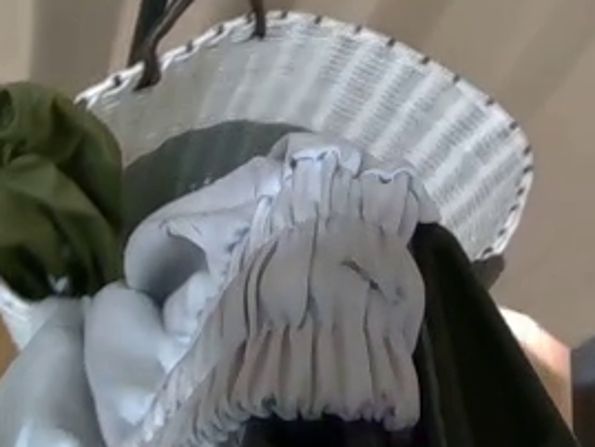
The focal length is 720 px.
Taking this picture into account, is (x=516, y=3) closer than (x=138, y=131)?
No

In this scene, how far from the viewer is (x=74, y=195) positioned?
484 millimetres

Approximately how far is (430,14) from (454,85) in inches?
5.96

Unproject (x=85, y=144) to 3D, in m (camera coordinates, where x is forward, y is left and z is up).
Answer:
(0.495, 0.143, 0.053)

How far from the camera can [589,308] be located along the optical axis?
110.1 cm

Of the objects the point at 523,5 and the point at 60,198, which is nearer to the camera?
the point at 60,198

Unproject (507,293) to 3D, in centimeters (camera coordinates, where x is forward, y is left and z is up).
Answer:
(114.3, -34.2, -11.3)

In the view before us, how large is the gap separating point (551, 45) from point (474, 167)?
21.8 centimetres

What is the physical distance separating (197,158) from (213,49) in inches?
5.89

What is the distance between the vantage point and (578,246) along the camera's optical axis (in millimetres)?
1060

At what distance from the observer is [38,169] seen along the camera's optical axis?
0.467m

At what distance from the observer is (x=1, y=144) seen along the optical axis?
453mm

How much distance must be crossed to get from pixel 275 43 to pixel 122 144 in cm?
17.1

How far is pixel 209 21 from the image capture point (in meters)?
0.766

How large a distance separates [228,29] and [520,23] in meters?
0.395

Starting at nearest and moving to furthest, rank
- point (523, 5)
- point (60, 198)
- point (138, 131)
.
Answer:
point (60, 198) → point (138, 131) → point (523, 5)

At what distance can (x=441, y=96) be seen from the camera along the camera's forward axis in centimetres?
75.3

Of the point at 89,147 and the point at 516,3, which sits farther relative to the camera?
the point at 516,3

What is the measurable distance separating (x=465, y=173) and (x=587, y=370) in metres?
0.524

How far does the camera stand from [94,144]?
0.499 meters

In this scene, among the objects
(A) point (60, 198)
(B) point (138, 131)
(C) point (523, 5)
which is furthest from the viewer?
(C) point (523, 5)

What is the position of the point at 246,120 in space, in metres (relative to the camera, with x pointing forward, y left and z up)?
(0.757, 0.051, 0.106)

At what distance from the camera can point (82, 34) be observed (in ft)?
3.212
